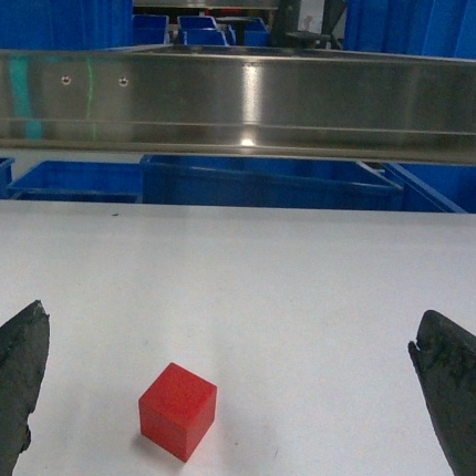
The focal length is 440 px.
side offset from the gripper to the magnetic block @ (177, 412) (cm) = left by 2
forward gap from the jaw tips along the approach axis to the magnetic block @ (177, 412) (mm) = 87
